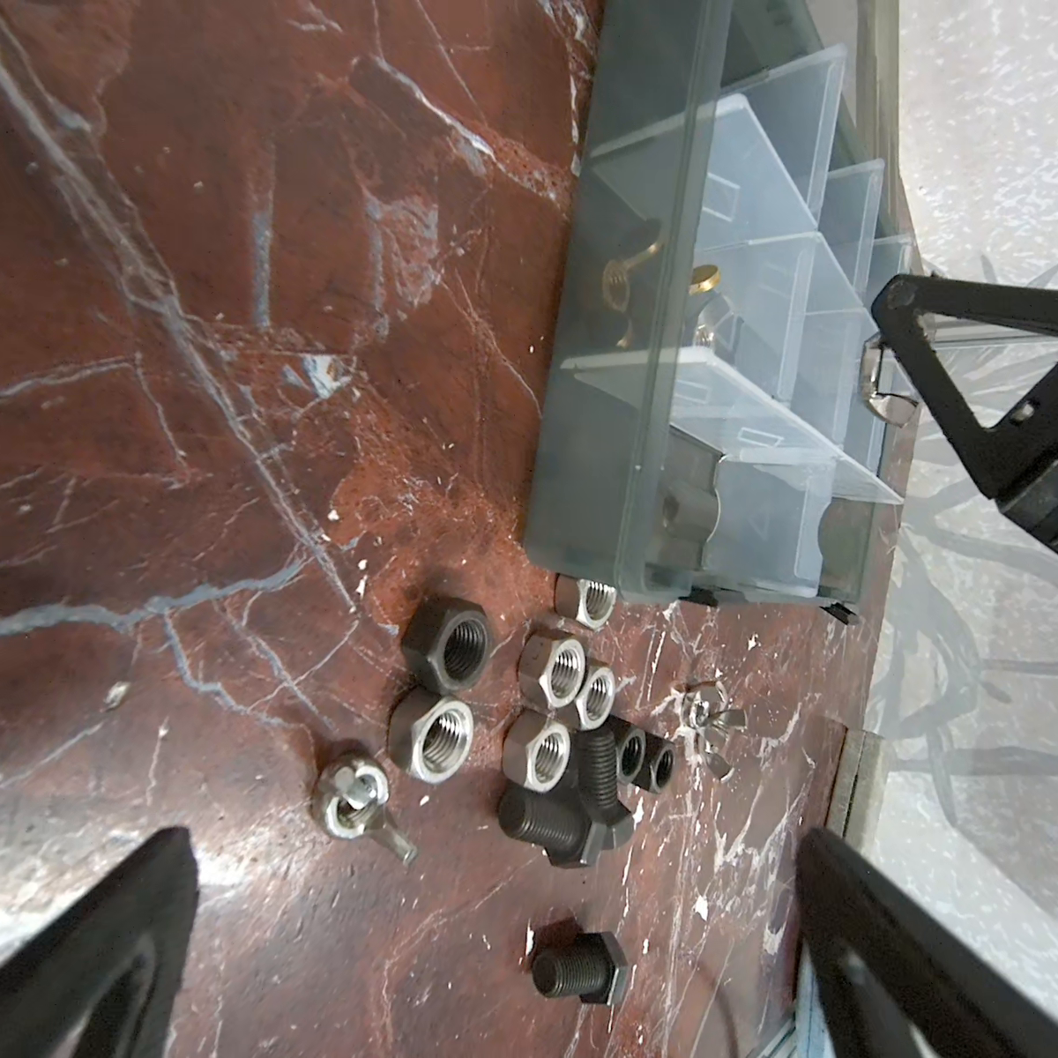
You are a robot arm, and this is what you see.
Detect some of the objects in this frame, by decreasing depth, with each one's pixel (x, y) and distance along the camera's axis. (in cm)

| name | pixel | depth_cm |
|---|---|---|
| black hex nut | [658, 769] | 28.6 |
| black hex nut | [629, 739] | 25.2 |
| black bolt | [593, 968] | 24.4 |
| silver hex nut | [593, 703] | 24.0 |
| black bolt | [595, 763] | 23.5 |
| silver hex nut | [591, 604] | 23.1 |
| black bolt | [567, 834] | 21.6 |
| silver hex nut | [537, 748] | 20.8 |
| silver hex nut | [552, 664] | 20.7 |
| silver hex nut | [431, 733] | 18.3 |
| clear plastic organizer box | [599, 456] | 18.0 |
| black hex nut | [446, 644] | 17.9 |
| silver hex nut | [352, 787] | 14.4 |

